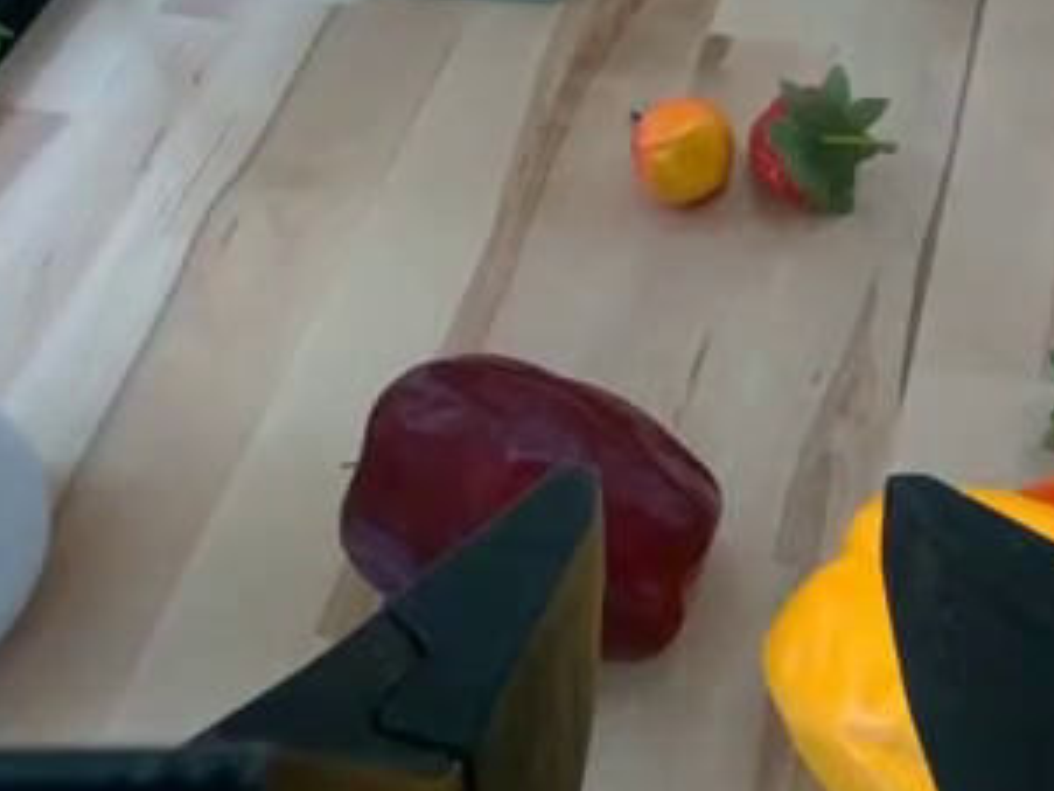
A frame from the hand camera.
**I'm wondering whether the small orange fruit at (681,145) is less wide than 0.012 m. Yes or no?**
no

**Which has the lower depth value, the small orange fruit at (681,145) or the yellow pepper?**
Comparing how far the small orange fruit at (681,145) and the yellow pepper are from the camera, the nearer is the yellow pepper.

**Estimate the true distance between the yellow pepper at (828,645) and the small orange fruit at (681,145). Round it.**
The direct distance between the yellow pepper at (828,645) and the small orange fruit at (681,145) works out to 0.16 m.

